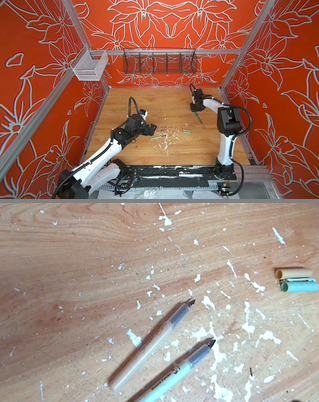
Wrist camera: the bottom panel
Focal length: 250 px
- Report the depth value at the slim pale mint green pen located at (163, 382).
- 250 millimeters
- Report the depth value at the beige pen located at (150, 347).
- 254 millimeters
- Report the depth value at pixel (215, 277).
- 305 millimeters
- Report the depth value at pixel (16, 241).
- 241 millimeters
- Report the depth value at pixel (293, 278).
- 335 millimeters
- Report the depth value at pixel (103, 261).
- 265 millimeters
